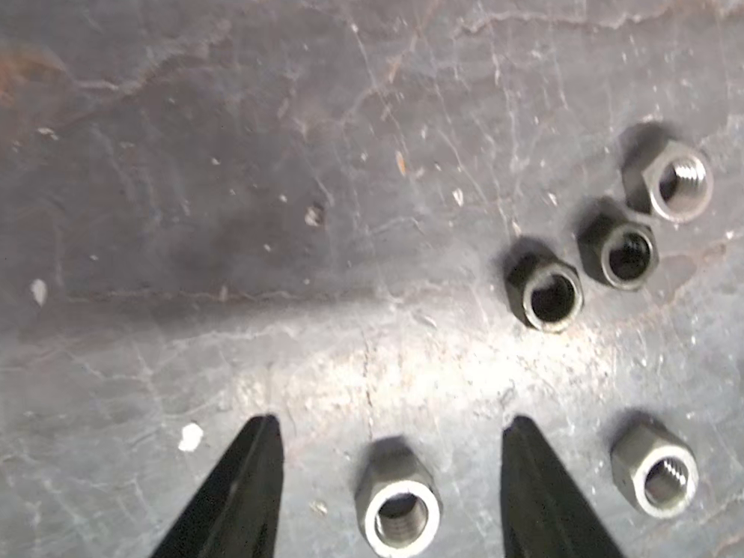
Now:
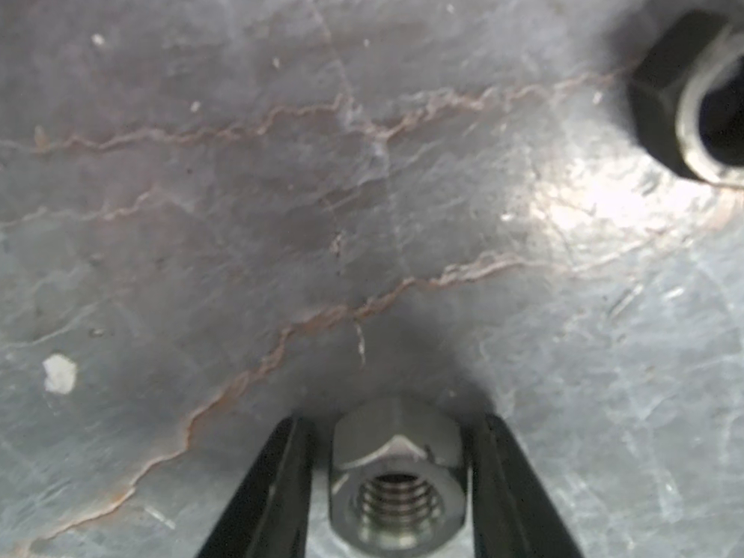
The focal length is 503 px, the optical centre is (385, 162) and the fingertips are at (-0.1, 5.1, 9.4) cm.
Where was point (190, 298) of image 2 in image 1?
[281, 387]
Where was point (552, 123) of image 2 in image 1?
[472, 299]
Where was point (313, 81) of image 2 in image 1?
[365, 273]
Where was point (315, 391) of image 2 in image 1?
[343, 449]
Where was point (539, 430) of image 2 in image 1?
[465, 478]
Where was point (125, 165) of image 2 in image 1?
[264, 310]
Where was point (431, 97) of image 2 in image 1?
[418, 283]
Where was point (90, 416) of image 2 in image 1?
[201, 468]
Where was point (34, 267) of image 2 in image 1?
[197, 365]
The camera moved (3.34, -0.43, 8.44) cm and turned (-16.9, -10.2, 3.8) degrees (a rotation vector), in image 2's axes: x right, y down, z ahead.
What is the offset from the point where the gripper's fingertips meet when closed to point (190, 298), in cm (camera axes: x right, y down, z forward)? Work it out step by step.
In image 1: (281, 387)
Lens distortion: small
Corrected for the turn = (281, 387) rotated by (16.9, 10.2, -3.8) degrees = (386, 226)
Parallax in x = 386 - 190 = 196 px
Pixels from centre = 386 - 385 = 1 px
Depth = (focal length * move right - pixels from centre * move ahead) / parallax = (503 * 3.34 - 1 * 8.44) / 196 = (1680.02 - 8.44) / 196 = 1671.58 / 196 = 8.5 cm
Right of the camera = (x - centre x) * depth / focal length = (190 - 385) * 8.5 / 503 = -3.3 cm
Down from the camera = (y - centre y) * depth / focal length = (298 - 162) * 8.5 / 503 = 2.3 cm
From the fingertips = (right, down, depth) - fingertips = (-3.3, 2.3, 8.5) - (-0.1, 5.1, 9.4) = (-3.2, -2.8, -0.9) cm
If I closed now, would that point be between the fingertips? no
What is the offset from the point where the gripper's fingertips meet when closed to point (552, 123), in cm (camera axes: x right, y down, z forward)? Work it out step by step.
In image 1: (472, 299)
Lens distortion: small, but non-square pixels can throw off triangulation
Depth by eye: about 7.7 cm
Right of the camera = (x - centre x) * depth / focal length = (552 - 385) * 7.7 / 503 = 2.6 cm
Down from the camera = (y - centre y) * depth / focal length = (123 - 162) * 7.7 / 503 = -0.6 cm
From the fingertips = (right, down, depth) - fingertips = (2.6, -0.6, 7.7) - (-0.1, 5.1, 9.4) = (2.7, -5.7, -1.7) cm
If I closed now, would that point be between the fingertips? no
